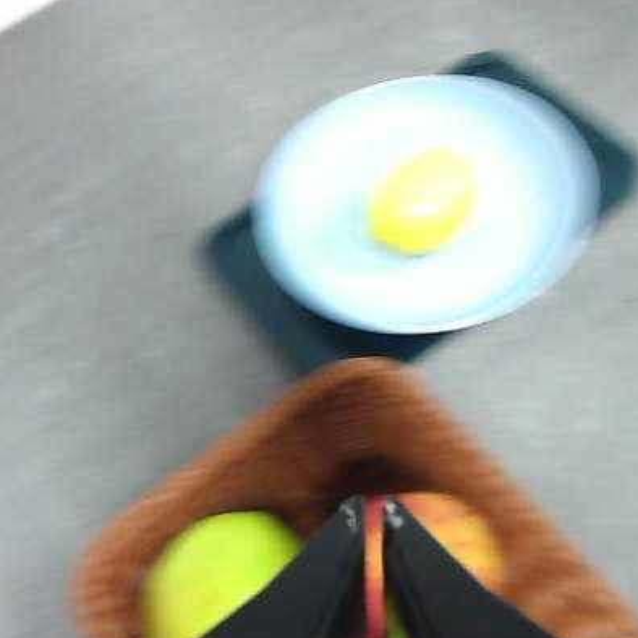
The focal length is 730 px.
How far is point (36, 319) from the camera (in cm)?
50.2
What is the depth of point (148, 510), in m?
0.360
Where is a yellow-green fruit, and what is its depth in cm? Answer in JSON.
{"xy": [229, 554], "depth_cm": 33.1}
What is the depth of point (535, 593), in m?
0.341
